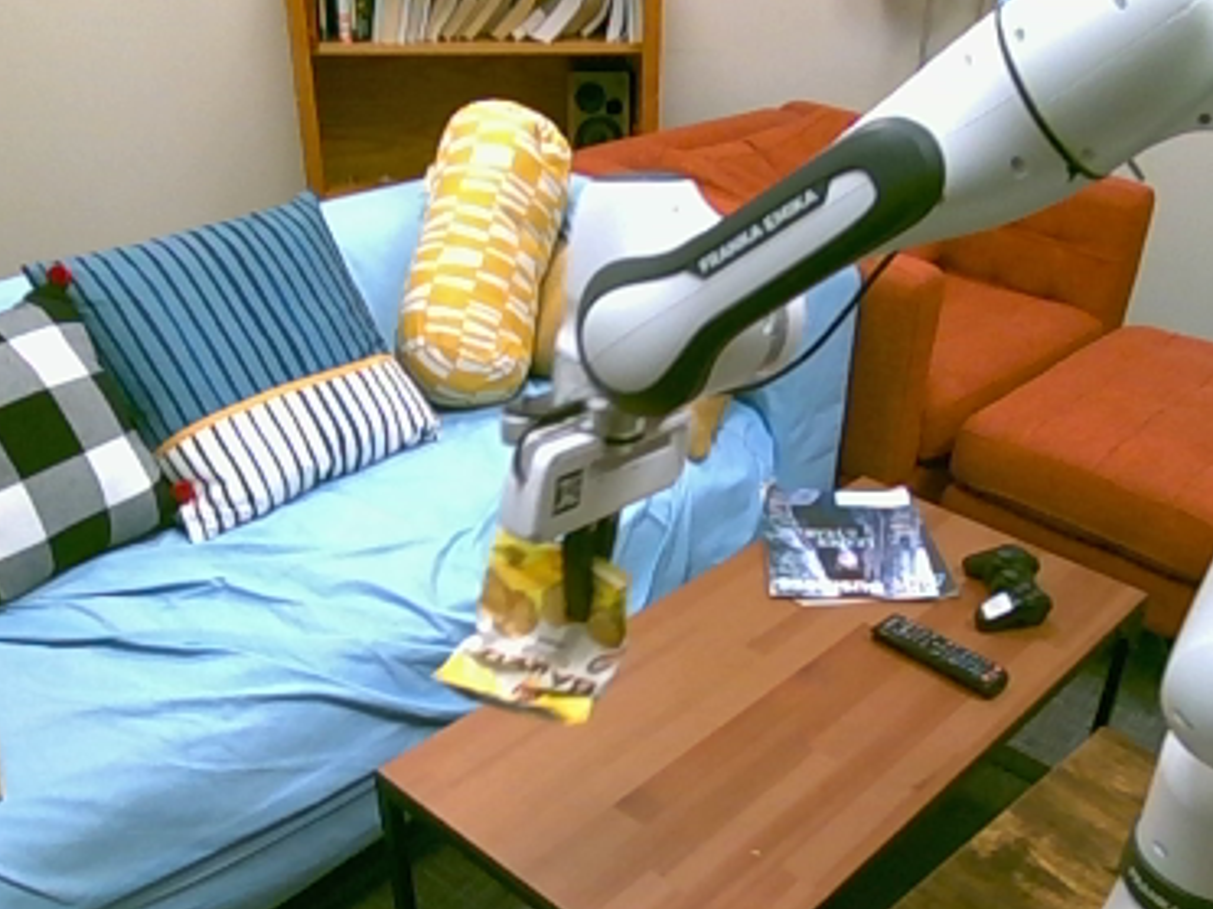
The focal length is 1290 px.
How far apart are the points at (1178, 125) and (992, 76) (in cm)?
10.2
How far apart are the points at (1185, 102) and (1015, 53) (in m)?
0.09
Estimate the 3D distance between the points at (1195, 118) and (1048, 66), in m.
0.09
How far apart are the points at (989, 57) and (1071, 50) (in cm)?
4.3
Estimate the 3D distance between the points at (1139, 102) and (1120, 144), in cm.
2.9
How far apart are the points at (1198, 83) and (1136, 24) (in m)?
0.05
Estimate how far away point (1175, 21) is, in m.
0.63
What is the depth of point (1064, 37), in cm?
65.2
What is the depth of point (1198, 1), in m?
0.63
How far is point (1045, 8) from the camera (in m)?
0.66
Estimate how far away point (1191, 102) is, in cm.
67.2
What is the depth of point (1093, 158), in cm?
69.2
